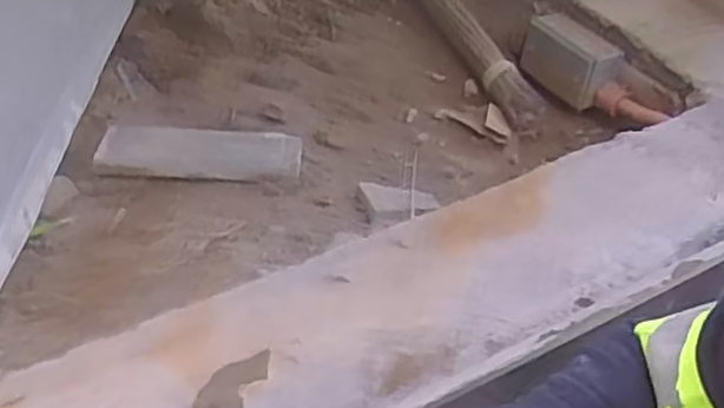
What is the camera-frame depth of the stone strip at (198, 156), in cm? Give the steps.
Edge pixels: (96, 148), (301, 159)
Actual size across the line of sight ≈ 21.0 cm
Apparent size = √((301 - 96)² + (159 - 148)²) = 205 px
Focal length ≈ 770 px
Depth = focal length · actual size / apparent size = 770 · 21.0 / 205 = 78.9 cm
